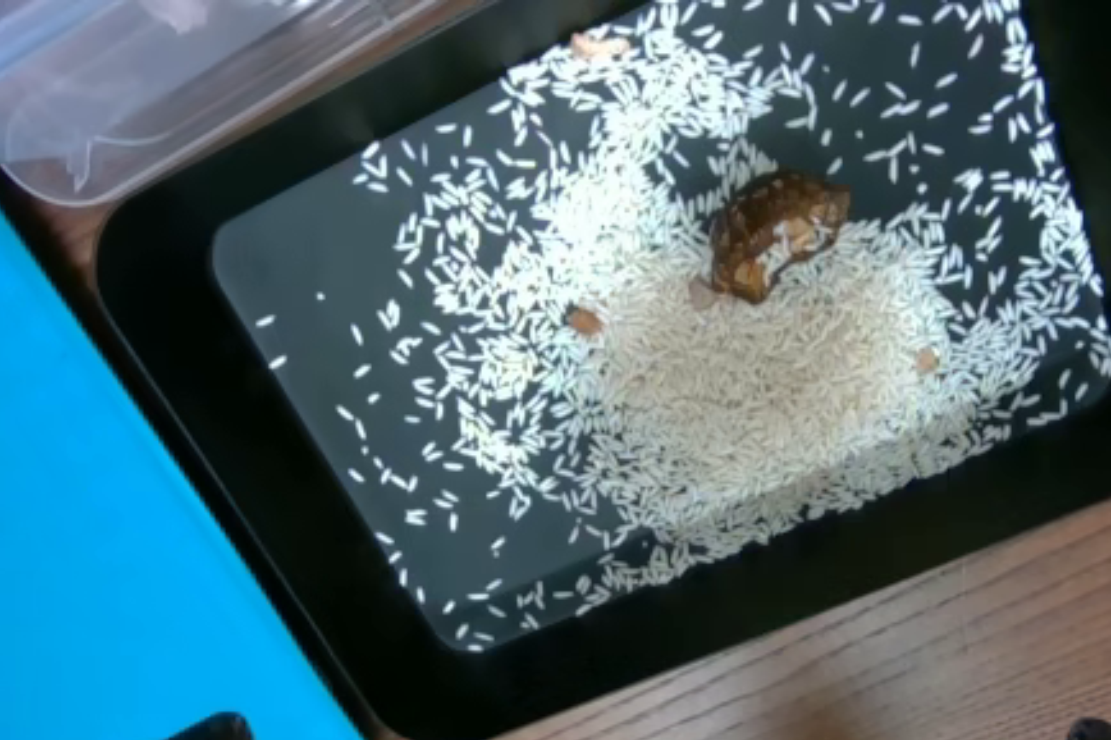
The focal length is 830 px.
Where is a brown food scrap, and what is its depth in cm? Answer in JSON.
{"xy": [789, 206], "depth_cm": 22.9}
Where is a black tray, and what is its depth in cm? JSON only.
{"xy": [451, 695], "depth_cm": 28.7}
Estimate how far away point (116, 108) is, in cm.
22.1
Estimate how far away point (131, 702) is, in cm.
30.9
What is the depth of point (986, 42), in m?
0.23
